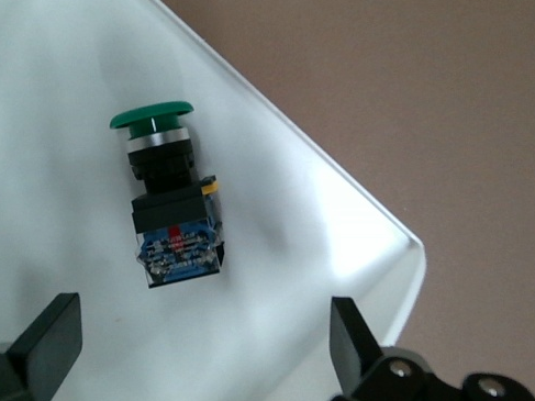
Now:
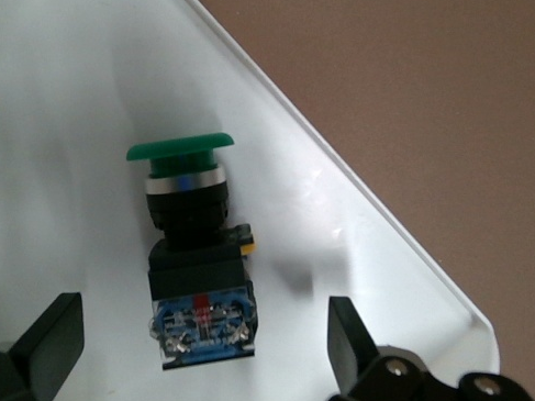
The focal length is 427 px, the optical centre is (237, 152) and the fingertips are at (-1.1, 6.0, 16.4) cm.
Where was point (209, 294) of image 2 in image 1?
[179, 225]
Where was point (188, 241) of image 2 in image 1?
[161, 186]
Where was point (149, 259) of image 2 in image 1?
[132, 202]
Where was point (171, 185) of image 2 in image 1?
[144, 142]
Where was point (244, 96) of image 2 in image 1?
[204, 74]
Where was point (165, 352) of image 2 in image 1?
[150, 274]
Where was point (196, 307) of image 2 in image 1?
[170, 236]
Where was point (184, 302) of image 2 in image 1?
[160, 233]
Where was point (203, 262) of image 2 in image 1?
[173, 200]
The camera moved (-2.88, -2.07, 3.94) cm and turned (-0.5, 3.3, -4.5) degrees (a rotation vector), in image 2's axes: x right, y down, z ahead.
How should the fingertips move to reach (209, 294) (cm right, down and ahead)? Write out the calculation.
Match in image 1: (179, 225)
Lens distortion: small
Corrected for the turn = (179, 225) rotated by (0.5, -3.3, 4.5) degrees = (148, 216)
Parallax in y = 216 - 294 = -78 px
Pixels from centre = 216 - 152 = 64 px
Depth = (focal length * move down - pixels from centre * move ahead) / parallax = (427 * (-2.07) - 64 * 3.94) / (-78) = (-883.89 - 252.16) / (-78) = -1136.05 / (-78) = 14.6 cm
Right of the camera = (x - centre x) * depth / focal length = (209 - 237) * 14.6 / 427 = -1.0 cm
Down from the camera = (y - centre y) * depth / focal length = (294 - 152) * 14.6 / 427 = 4.9 cm
From the fingertips = (right, down, depth) - fingertips = (-1.0, 4.9, 14.6) - (-1.1, 6.0, 16.4) = (0.1, -1.1, -1.8) cm
Between the fingers? maybe
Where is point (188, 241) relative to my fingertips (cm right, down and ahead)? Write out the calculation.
Match in image 1: (161, 186)
Lens distortion: small
Corrected for the turn = (161, 186) rotated by (0.5, -3.3, 4.5) degrees = (133, 176)
Parallax in y = 176 - 241 = -65 px
Pixels from centre = 176 - 152 = 24 px
Depth = (focal length * move down - pixels from centre * move ahead) / parallax = (427 * (-2.07) - 24 * 3.94) / (-65) = (-883.89 - 94.56) / (-65) = -978.45 / (-65) = 15.1 cm
Right of the camera = (x - centre x) * depth / focal length = (188 - 237) * 15.1 / 427 = -1.7 cm
Down from the camera = (y - centre y) * depth / focal length = (241 - 152) * 15.1 / 427 = 3.1 cm
From the fingertips = (right, down, depth) - fingertips = (-1.7, 3.1, 15.1) - (-1.1, 6.0, 16.4) = (-0.6, -2.9, -1.3) cm
Between the fingers? no
